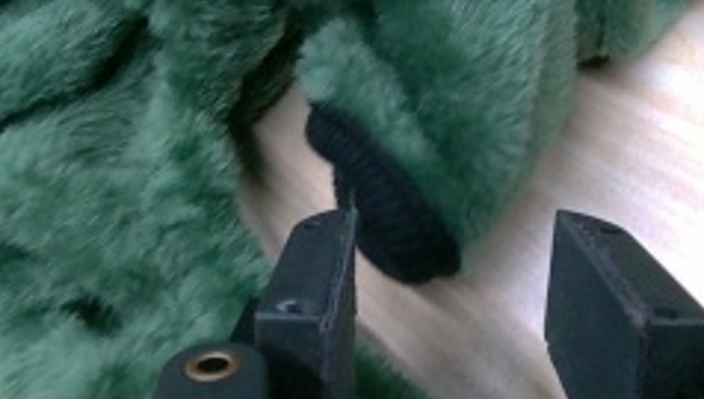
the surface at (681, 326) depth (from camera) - 6.4 centimetres.
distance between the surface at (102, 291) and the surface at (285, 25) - 7.1 centimetres.
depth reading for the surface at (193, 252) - 12.2 centimetres.
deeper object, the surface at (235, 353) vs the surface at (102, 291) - The surface at (102, 291).
